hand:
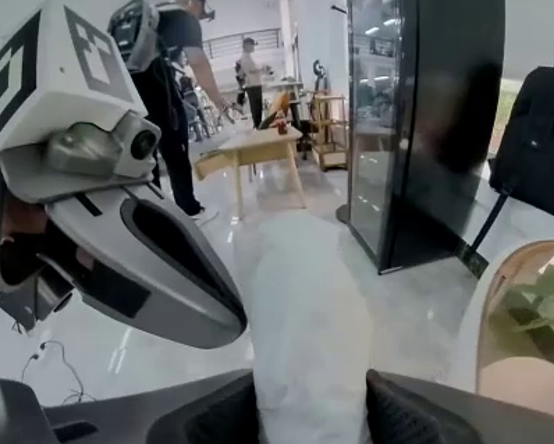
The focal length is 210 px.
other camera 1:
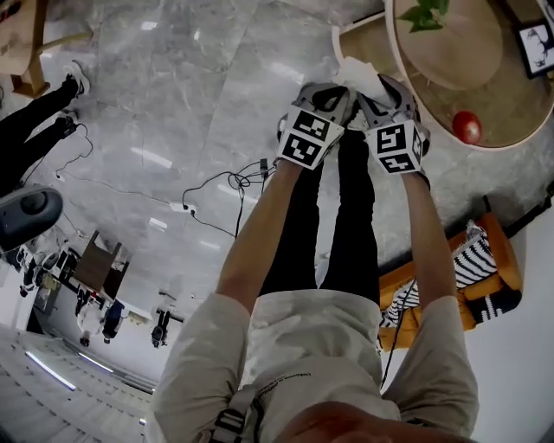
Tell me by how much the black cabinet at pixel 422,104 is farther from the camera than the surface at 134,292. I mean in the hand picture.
approx. 16.9 inches
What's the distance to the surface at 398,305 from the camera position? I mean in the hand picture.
approx. 25.6 inches
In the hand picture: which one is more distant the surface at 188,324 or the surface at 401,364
the surface at 401,364
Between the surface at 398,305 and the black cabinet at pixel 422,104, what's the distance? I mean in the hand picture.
approx. 26.5 inches
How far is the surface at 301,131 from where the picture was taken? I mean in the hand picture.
approx. 115.6 inches
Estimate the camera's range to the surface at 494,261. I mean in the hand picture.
approx. 6.6 inches
